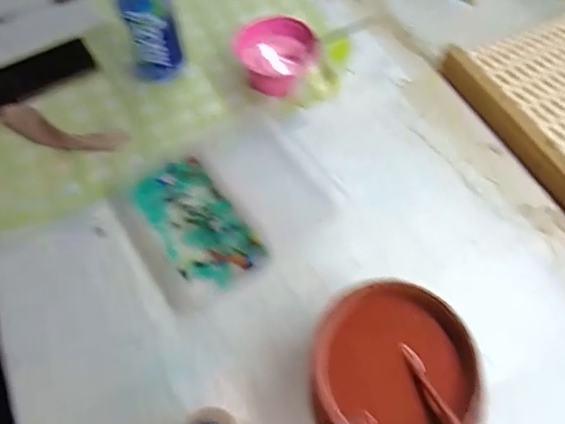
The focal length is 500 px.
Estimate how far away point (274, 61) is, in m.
0.661
